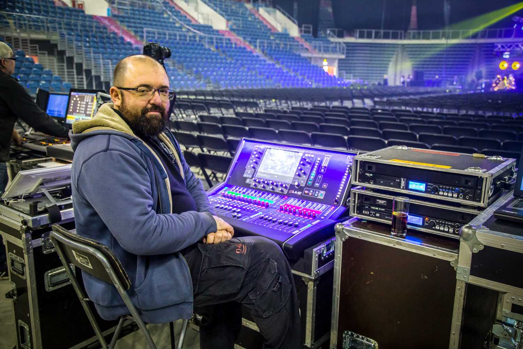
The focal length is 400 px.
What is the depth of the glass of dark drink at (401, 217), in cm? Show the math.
Endpoints: (401, 196), (398, 237)
Physical size: about 18.2 cm
Apparent size = sqrt((401 - 398)^2 + (237 - 196)^2) = 41 px
Depth = focal length * physical size / apparent size = 400 * 18.2 / 41 = 177.6 cm
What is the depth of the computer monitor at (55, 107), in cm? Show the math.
Endpoints: (60, 92), (55, 118)
Physical size: about 27.6 cm
Apparent size = sqrt((60 - 55)^2 + (118 - 92)^2) = 26 px
Depth = focal length * physical size / apparent size = 400 * 27.6 / 26 = 424.6 cm
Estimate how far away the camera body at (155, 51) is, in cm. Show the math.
Endpoints: (144, 45), (169, 58)
Physical size: about 25.8 cm
Apparent size = sqrt((169 - 144)^2 + (58 - 45)^2) = 28 px
Depth = focal length * physical size / apparent size = 400 * 25.8 / 28 = 368.6 cm
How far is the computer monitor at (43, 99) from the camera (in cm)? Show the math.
Endpoints: (45, 90), (41, 109)
Physical size: about 22.6 cm
Apparent size = sqrt((45 - 41)^2 + (109 - 90)^2) = 19 px
Depth = focal length * physical size / apparent size = 400 * 22.6 / 19 = 475.8 cm
